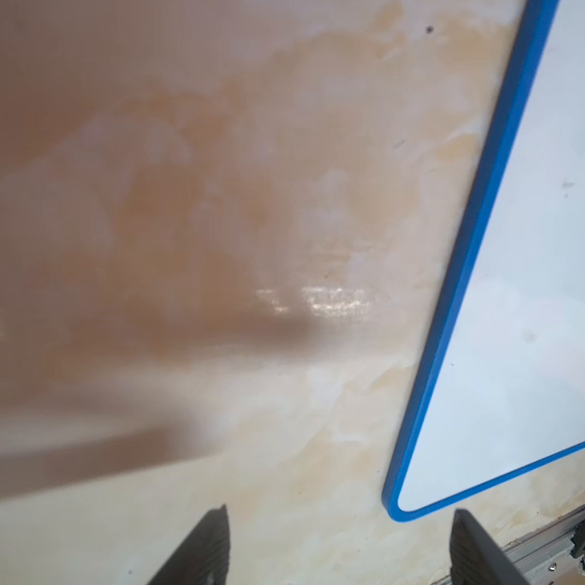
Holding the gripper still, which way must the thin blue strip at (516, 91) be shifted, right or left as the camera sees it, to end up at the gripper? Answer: left
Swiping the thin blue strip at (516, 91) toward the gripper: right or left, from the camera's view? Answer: left
